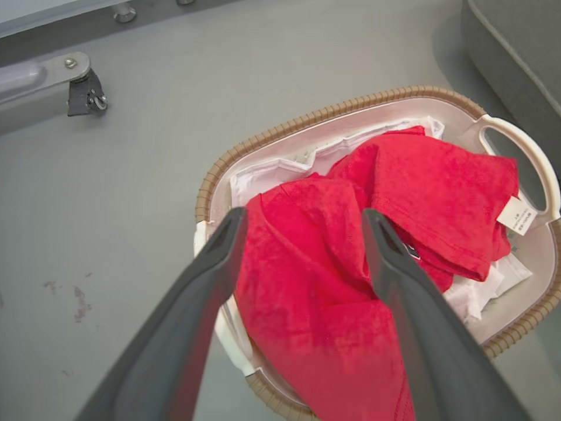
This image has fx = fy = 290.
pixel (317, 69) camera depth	464 mm
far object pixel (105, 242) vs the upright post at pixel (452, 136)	upright post not visible
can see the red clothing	yes
